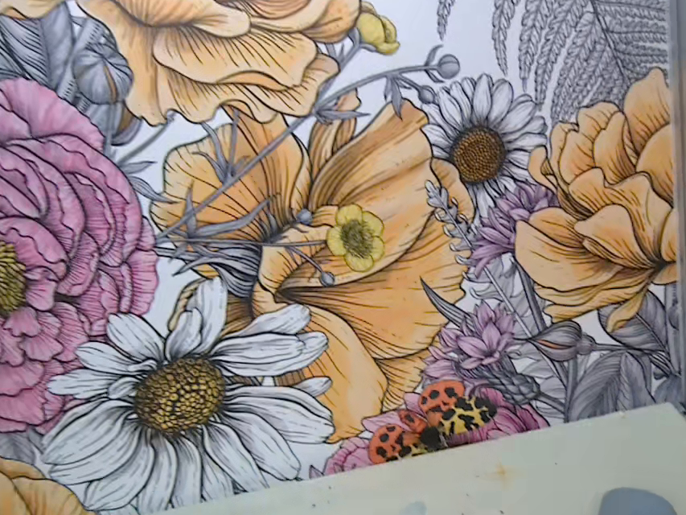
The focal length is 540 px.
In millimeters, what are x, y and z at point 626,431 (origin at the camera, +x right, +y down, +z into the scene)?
(303, 174, 542)

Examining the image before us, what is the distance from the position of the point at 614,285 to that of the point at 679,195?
109 millimetres

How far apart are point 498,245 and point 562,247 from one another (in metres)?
0.07

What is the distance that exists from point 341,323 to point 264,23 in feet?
0.93

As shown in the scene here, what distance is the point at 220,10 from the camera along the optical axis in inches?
19.68

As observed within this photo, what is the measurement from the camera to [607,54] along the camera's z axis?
0.48 meters

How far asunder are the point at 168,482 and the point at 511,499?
0.39m

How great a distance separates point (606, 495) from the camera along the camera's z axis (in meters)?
0.44

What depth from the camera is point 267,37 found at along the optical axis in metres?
0.50

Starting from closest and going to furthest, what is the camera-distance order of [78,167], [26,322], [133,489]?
1. [78,167]
2. [26,322]
3. [133,489]

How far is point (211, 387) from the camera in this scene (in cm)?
61.1

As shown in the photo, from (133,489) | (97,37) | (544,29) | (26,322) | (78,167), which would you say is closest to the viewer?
(544,29)

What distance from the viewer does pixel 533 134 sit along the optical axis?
511 mm

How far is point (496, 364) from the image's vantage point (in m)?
0.59

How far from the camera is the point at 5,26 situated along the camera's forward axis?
51.7 centimetres

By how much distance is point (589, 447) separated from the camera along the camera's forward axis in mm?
537

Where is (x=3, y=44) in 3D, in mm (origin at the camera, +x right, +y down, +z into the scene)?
(-295, -177, 522)

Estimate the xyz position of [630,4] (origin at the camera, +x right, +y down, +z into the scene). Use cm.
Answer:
(26.8, -21.8, 47.0)

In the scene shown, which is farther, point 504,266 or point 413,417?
point 413,417

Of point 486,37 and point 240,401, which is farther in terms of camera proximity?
point 240,401

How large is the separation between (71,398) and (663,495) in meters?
0.60

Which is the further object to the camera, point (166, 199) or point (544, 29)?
point (166, 199)

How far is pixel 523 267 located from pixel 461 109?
0.550 ft
